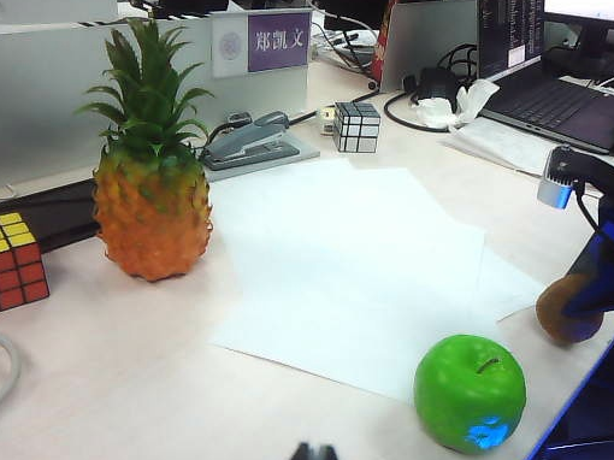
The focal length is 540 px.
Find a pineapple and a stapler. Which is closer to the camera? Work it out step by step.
Pineapple: at (151, 192), depth ≈ 46.2 cm
Stapler: at (258, 142), depth ≈ 74.2 cm
Comparison: 46.2 < 74.2
Closer to the camera: pineapple
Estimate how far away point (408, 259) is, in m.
0.600
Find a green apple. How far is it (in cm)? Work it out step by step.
Location: (470, 378)
Edges: (470, 336), (470, 453)
Size in pixels = 453 − 336 = 117 px
Physical size ≈ 8.0 cm
Distance = focal length × physical size / size in pixels = 540 × 8.0 / 117 = 36.9 cm
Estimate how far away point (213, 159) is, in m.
0.706
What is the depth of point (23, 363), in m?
0.417
